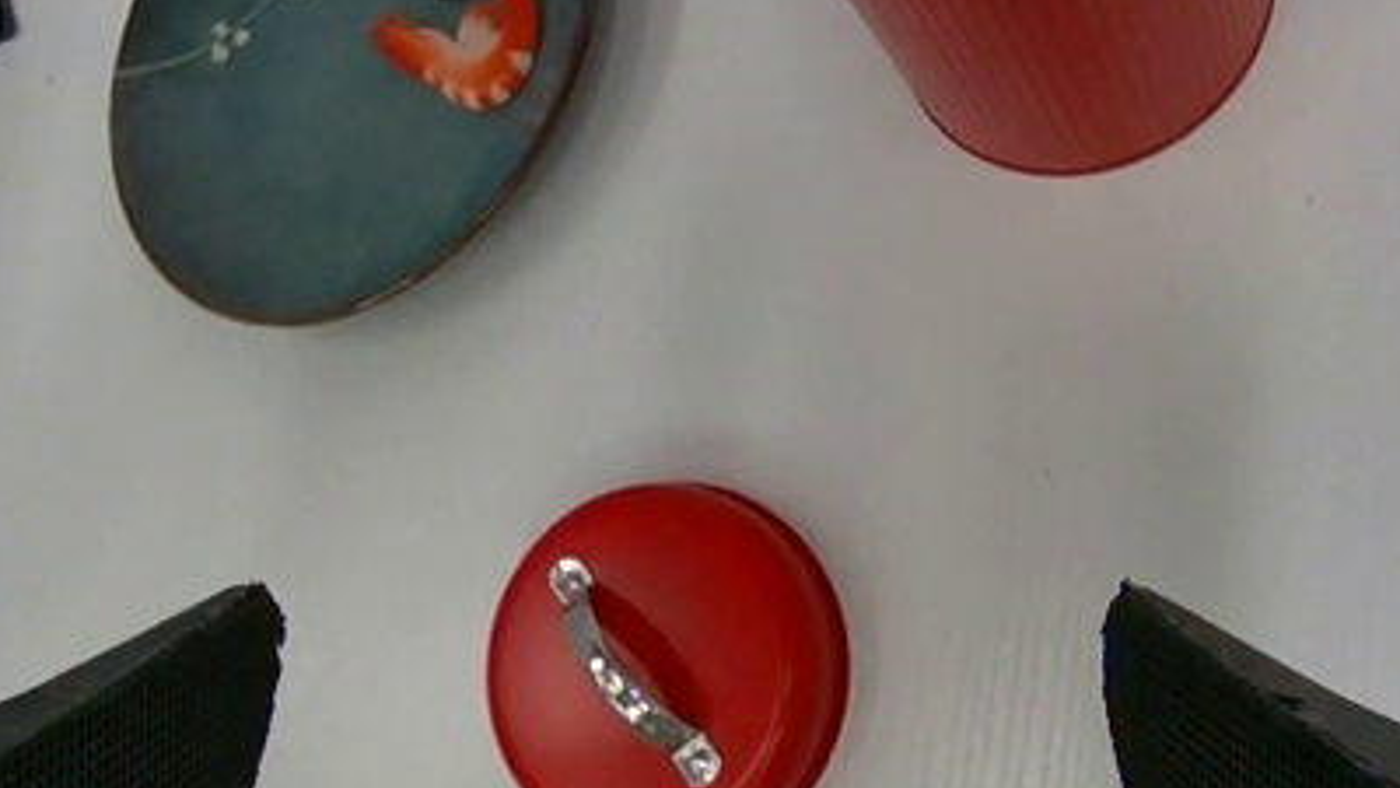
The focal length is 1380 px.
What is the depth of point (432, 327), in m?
0.465
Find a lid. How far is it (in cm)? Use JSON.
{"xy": [663, 670], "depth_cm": 38.1}
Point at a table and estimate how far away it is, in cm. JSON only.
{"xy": [1345, 443], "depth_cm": 34.1}
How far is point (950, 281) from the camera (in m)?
0.393
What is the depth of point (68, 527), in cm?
51.9
